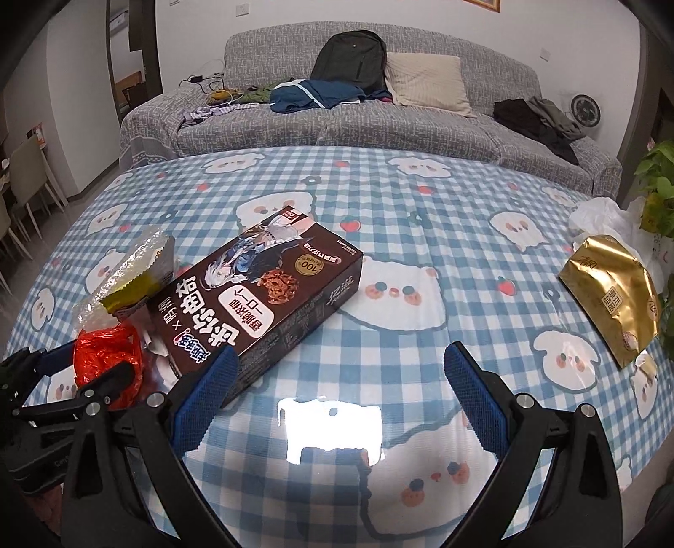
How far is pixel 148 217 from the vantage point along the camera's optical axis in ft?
0.983

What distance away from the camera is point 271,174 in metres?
0.367

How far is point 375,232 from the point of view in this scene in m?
0.279

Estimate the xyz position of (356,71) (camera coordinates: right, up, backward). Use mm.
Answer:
(60, 973, -967)

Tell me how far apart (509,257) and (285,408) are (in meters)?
0.282

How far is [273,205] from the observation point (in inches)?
12.24

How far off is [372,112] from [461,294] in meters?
0.844

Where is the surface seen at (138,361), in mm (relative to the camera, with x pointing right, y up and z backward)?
(-148, -63, -136)

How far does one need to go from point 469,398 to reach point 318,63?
1.456 metres

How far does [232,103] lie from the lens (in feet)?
3.144

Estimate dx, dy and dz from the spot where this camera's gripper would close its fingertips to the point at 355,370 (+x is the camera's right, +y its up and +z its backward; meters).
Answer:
(0.008, -0.032, -0.049)

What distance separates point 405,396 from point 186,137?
1.073m

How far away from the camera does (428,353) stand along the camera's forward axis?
0.187 m

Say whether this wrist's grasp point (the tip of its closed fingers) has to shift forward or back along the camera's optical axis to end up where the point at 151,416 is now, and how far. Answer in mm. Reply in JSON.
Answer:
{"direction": "back", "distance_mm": 76}

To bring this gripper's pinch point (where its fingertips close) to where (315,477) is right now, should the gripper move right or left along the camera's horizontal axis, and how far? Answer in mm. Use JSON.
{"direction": "left", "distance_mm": 19}

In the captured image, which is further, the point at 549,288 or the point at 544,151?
the point at 544,151

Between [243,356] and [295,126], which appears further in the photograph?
[295,126]

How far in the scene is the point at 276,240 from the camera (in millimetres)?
196

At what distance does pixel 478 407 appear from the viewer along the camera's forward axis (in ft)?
0.243

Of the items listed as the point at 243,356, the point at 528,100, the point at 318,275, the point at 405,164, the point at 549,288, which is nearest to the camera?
the point at 243,356

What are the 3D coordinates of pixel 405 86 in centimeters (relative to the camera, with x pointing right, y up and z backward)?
(29.0, 88.4, -96.3)

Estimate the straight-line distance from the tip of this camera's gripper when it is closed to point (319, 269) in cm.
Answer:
6.7

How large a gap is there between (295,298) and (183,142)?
0.997 m

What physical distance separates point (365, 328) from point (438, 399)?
79 mm

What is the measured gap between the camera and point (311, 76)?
1.023 metres

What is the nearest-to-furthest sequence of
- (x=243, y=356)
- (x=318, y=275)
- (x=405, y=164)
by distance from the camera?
(x=243, y=356) → (x=318, y=275) → (x=405, y=164)
